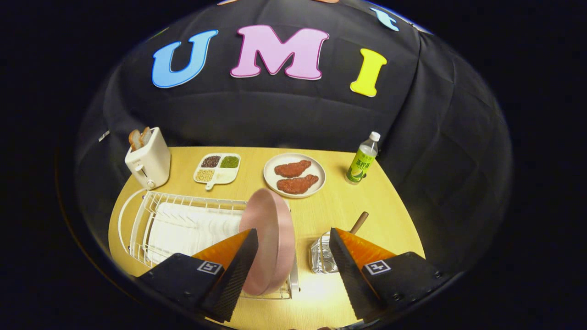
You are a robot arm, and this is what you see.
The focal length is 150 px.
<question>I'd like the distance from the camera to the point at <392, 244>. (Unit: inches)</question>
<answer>The camera is 13.1 inches from the point at <392, 244>.</answer>
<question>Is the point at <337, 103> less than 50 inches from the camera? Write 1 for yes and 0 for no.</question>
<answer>1</answer>
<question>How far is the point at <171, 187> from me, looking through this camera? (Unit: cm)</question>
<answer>Maybe 41.2 centimetres.</answer>
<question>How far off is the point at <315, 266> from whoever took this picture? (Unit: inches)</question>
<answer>Approximately 9.9 inches.</answer>
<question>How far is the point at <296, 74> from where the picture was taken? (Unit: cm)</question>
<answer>I'd say 45.7 centimetres.</answer>
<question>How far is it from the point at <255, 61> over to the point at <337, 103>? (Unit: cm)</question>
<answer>39.8 centimetres or so.</answer>
